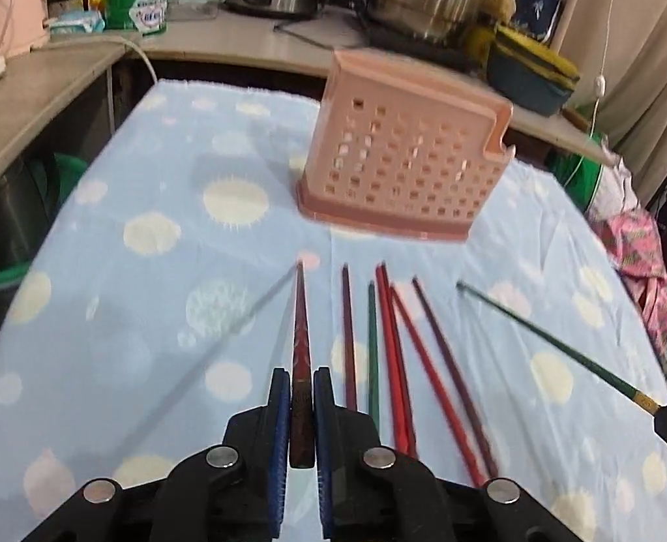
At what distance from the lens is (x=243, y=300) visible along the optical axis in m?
0.285

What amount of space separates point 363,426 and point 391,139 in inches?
10.38

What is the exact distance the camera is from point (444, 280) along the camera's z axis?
0.356 meters

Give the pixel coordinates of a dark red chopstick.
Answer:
[300,334]

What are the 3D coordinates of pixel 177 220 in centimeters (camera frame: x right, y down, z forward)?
(-13.1, -4.3, 31.8)

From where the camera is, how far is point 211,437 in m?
0.214

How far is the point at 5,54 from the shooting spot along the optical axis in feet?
1.325

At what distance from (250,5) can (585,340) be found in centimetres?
91.2

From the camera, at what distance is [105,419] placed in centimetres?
20.0

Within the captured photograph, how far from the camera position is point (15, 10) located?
0.368 m

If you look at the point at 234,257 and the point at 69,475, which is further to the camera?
the point at 234,257

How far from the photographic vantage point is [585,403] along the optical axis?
11.91 inches

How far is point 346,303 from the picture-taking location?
309mm

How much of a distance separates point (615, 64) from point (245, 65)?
1.194 m

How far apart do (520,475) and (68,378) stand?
1.048 feet

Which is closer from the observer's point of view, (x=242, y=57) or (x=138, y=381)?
(x=138, y=381)

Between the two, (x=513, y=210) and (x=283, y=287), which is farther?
(x=513, y=210)

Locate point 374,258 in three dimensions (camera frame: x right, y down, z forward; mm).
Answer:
(36, -11, 351)
